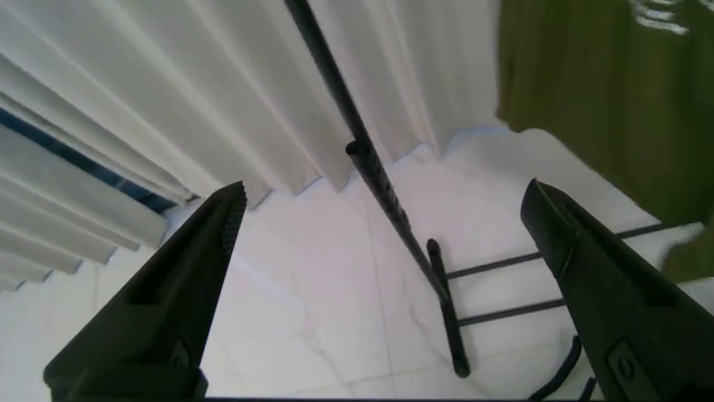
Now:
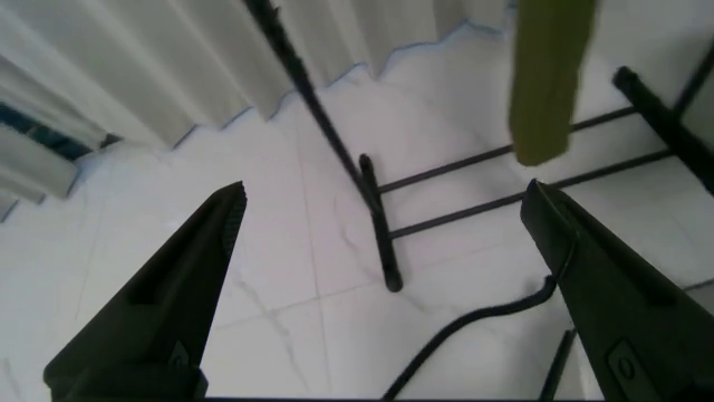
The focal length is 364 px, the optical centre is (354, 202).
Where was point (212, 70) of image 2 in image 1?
[293, 150]
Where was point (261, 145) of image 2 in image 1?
[333, 216]
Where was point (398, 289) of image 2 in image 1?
[466, 375]
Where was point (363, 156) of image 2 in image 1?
[431, 241]
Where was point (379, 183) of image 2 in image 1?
[447, 270]
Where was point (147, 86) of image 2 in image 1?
[236, 162]
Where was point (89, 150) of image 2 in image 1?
[174, 204]
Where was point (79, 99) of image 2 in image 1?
[177, 171]
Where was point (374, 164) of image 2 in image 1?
[442, 250]
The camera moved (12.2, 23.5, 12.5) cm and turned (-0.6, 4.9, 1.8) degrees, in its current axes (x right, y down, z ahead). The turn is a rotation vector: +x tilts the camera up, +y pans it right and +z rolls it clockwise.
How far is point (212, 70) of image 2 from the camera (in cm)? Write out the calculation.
Match in image 1: (293, 150)
Lens distortion: small
With the camera's turn undone = (293, 150) rotated by (0.6, -4.9, -1.8) degrees = (259, 148)
Parallax in y = 148 - 70 = 78 px
Pixels from centre = 148 - 202 = -54 px
Depth = (focal length × move down - pixels from centre × move ahead) / parallax = (364 × 23.5 - (-54) × 12.5) / 78 = (8554 - (-675)) / 78 = 9229 / 78 = 118.3 cm
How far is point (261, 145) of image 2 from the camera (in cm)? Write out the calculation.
Match in image 1: (333, 216)
Lens distortion: small
With the camera's turn undone = (333, 216) rotated by (0.6, -4.9, -1.8) degrees = (302, 213)
Parallax in y = 213 - 145 = 68 px
Pixels from centre = 213 - 202 = 11 px
Depth = (focal length × move down - pixels from centre × move ahead) / parallax = (364 × 23.5 - 11 × 12.5) / 68 = (8554 - 137.5) / 68 = 8416.5 / 68 = 123.8 cm
